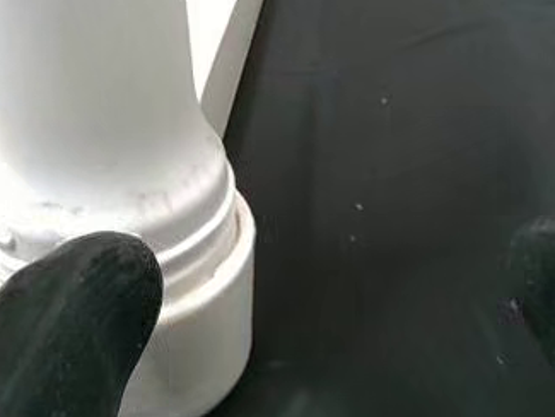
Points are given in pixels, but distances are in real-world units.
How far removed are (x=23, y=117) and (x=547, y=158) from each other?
173 millimetres

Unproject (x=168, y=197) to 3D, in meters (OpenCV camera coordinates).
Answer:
(-0.019, -0.002, 0.121)

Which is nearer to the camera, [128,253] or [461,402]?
[128,253]

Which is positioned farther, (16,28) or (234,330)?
(234,330)

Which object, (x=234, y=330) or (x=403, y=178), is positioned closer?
(x=234, y=330)

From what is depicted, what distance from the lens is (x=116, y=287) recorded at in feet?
0.284

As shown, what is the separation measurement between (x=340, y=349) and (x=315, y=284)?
2.3cm

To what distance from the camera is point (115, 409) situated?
85 millimetres

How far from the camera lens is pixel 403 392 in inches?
6.19

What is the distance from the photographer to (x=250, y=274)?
5.77 inches

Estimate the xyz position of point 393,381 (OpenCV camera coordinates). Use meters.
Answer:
(0.026, 0.039, 0.160)

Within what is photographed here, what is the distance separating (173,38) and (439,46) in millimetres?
200

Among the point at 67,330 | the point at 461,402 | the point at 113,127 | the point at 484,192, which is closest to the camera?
the point at 67,330

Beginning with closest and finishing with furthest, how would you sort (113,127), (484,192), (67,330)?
(67,330), (113,127), (484,192)

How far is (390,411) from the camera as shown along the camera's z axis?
6.06 inches

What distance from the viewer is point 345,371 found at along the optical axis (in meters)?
0.163

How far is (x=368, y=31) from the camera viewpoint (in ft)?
0.993

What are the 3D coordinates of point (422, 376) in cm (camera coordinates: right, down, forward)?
(3.3, 3.8, 16.0)

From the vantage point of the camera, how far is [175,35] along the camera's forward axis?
110 mm

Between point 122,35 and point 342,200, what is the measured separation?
0.124 m

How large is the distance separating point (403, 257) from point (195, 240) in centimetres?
8.4

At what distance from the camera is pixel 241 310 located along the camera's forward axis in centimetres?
14.4

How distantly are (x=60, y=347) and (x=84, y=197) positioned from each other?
4.9cm
